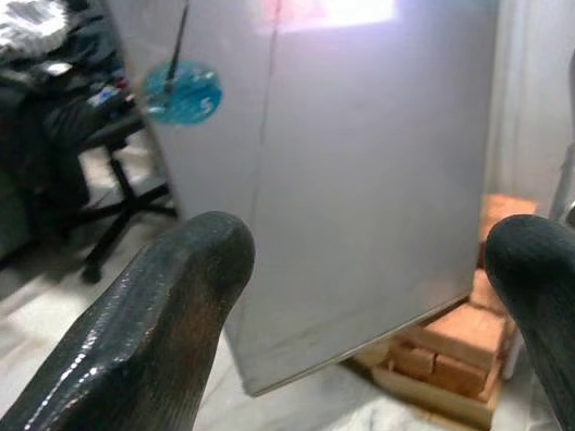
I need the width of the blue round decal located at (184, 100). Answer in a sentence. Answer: The width of the blue round decal located at (184, 100) is 7.3cm.
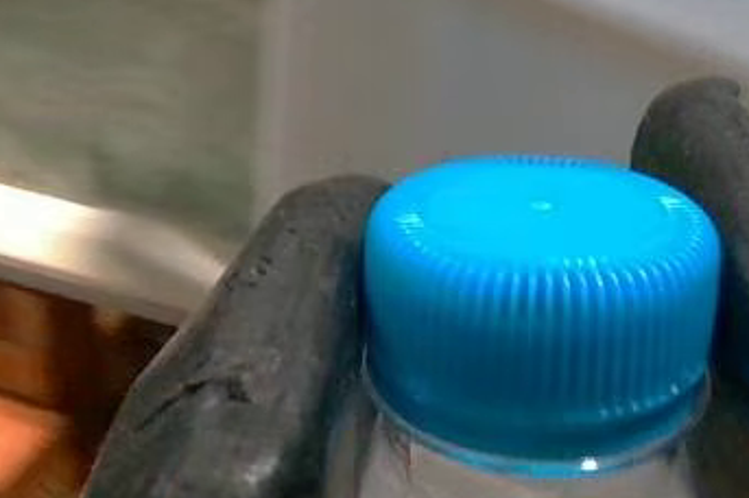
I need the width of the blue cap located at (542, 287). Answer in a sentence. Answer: The width of the blue cap located at (542, 287) is 2.8cm.
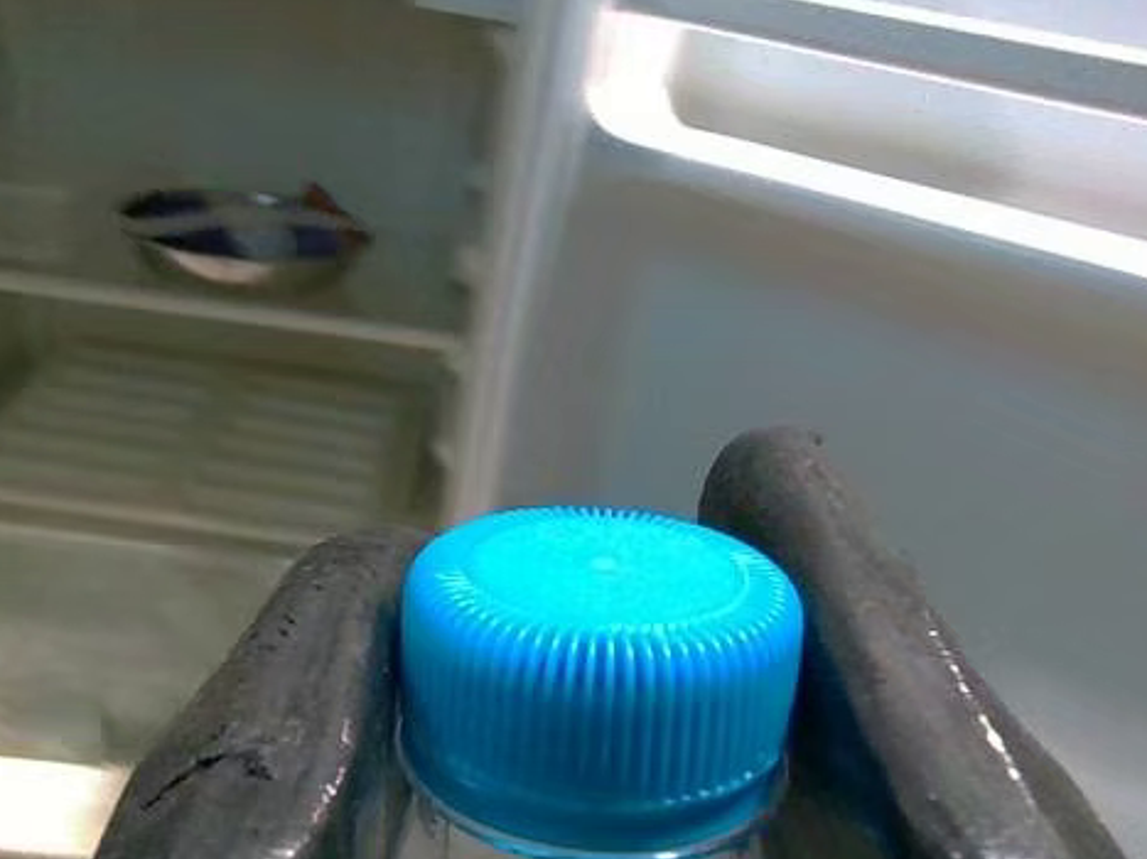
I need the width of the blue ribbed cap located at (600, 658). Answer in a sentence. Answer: The width of the blue ribbed cap located at (600, 658) is 2.8cm.
